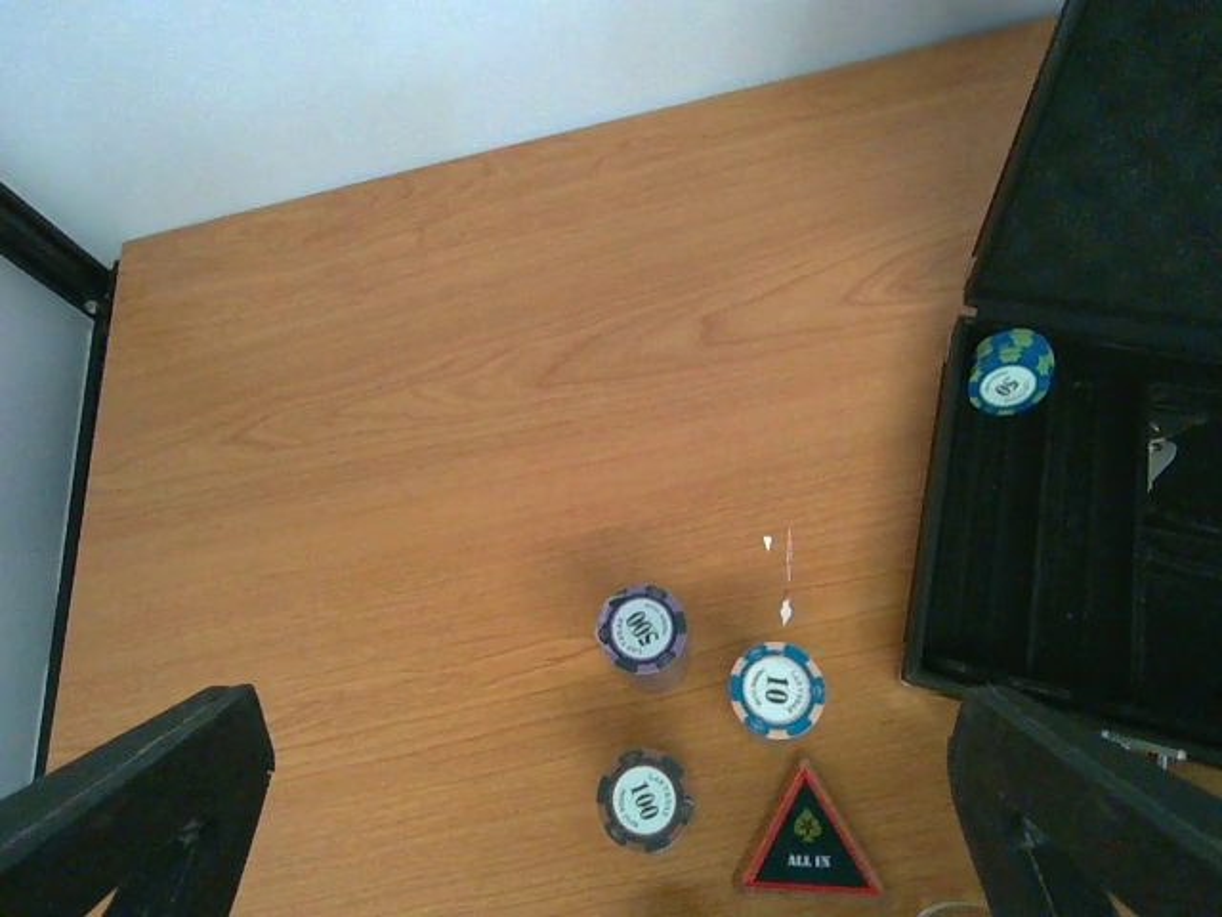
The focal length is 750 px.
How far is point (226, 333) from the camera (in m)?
0.525
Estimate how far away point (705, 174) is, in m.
0.520
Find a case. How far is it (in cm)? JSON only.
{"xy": [1066, 581], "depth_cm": 36.4}
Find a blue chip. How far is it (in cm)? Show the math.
Pixel: (1016, 362)
Opposite edges: (1011, 329), (1011, 413)
Size in the image = 413 - 329 = 84 px
Actual size ≈ 4.6 cm
Distance = focal length * actual size / size in the image = 750 * 4.6 / 84 = 41.1 cm
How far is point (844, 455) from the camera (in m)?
0.423
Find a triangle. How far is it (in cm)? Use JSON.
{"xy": [808, 851], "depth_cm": 34.4}
